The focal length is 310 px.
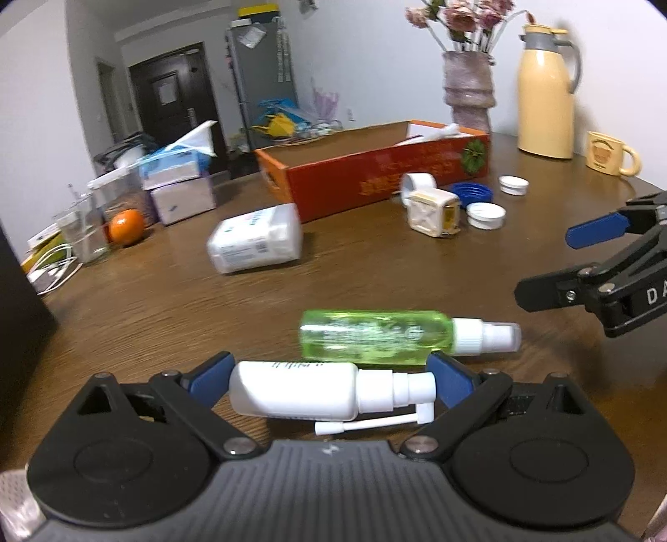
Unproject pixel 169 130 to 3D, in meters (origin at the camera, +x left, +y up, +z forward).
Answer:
(2.395, 2.166, 3.747)

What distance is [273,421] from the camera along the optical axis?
161 millimetres

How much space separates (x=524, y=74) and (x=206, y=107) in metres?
4.533

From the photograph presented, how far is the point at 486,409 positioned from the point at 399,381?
60 mm

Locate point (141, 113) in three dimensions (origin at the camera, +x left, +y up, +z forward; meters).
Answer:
(2.775, 2.384, 3.429)

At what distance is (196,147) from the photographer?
0.482 m

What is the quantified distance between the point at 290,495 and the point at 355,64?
2.009 metres

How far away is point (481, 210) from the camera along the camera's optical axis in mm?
305

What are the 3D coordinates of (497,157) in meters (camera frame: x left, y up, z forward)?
(-0.339, 0.247, 0.541)

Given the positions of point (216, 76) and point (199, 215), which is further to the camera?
point (216, 76)

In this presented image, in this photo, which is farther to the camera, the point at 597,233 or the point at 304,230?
the point at 304,230

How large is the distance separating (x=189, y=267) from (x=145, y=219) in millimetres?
254

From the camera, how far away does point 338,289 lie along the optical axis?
256mm

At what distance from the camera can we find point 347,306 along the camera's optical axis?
23.6cm

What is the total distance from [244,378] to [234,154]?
448.0 centimetres

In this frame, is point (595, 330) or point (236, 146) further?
point (236, 146)

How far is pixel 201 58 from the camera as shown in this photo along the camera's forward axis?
3.381 m

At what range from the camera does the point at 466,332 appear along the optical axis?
0.522 feet

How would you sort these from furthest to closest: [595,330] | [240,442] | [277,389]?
1. [595,330]
2. [277,389]
3. [240,442]

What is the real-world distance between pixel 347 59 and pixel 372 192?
1749 mm

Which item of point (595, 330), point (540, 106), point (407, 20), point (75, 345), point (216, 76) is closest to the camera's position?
point (595, 330)

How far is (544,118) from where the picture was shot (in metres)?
0.488

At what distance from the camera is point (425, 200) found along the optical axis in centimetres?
28.9
